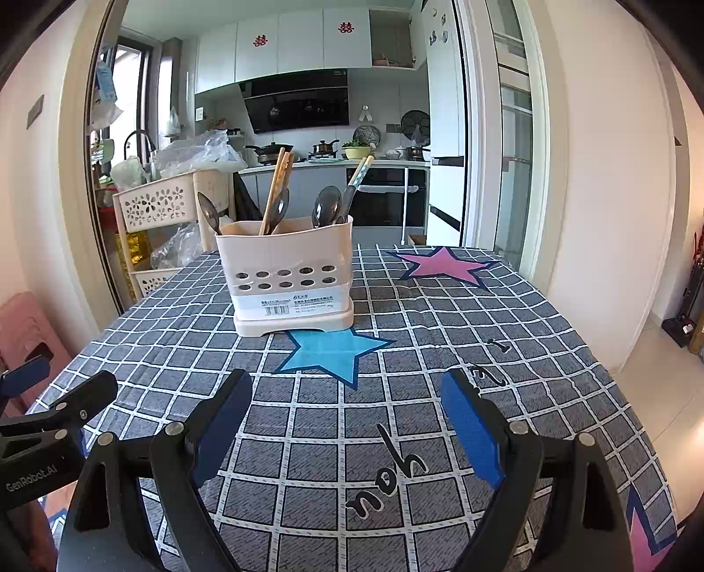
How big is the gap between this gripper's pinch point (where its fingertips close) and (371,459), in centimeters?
10.0

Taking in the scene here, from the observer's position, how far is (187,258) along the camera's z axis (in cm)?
73.4

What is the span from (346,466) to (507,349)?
22.9 cm

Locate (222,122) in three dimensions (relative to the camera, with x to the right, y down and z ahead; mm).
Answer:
(-1156, -1690, 1974)

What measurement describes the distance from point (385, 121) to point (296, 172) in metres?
1.03

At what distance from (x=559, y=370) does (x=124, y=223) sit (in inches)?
44.98

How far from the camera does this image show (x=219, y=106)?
188.2 centimetres

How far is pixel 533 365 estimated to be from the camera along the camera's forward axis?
0.816ft

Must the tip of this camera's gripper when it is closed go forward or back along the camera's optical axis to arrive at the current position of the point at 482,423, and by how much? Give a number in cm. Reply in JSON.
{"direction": "back", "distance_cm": 5.7}

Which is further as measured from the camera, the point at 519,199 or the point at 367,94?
the point at 367,94

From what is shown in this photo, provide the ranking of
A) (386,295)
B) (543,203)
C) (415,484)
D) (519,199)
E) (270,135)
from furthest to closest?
(270,135)
(519,199)
(543,203)
(386,295)
(415,484)

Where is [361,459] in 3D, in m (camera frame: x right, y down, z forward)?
(0.013, 0.121, 0.180)

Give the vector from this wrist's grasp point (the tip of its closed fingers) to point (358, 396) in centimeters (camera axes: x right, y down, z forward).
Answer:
(1.2, 5.2, 11.1)

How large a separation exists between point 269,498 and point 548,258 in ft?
2.44

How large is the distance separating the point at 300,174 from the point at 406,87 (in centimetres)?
136.8

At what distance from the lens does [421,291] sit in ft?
1.38

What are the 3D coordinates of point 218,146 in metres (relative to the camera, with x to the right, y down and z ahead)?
(-0.382, -0.465, 0.657)

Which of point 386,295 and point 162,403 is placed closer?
point 162,403

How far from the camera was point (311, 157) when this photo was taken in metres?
2.02

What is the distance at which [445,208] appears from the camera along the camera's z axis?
47.19 inches

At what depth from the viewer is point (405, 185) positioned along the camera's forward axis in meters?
1.80

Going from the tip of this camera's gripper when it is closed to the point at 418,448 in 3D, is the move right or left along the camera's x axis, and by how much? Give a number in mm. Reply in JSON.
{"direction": "right", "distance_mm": 57}

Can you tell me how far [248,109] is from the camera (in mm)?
1843

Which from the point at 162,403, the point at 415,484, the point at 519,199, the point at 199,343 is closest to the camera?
the point at 415,484

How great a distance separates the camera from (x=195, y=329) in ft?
1.12

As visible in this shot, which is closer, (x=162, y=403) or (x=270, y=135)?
(x=162, y=403)

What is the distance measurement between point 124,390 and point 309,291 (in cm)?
26.0
